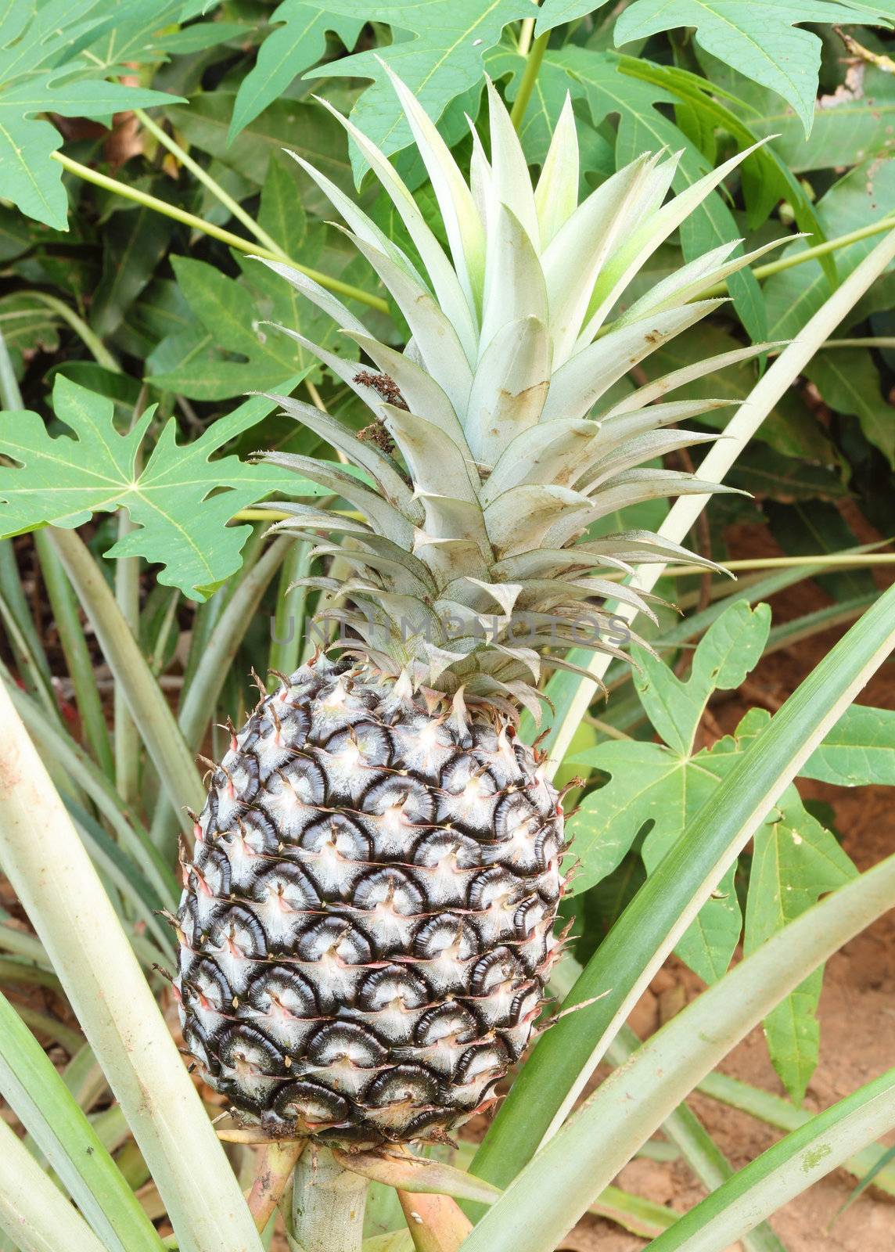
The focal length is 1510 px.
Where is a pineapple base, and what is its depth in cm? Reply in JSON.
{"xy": [366, 909], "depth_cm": 47.2}
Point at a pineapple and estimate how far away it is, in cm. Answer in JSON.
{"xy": [437, 650], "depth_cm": 47.9}
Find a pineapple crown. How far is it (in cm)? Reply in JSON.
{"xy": [505, 410], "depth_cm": 47.6}
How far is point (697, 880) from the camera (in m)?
0.483
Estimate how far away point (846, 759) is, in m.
0.596
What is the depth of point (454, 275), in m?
0.500
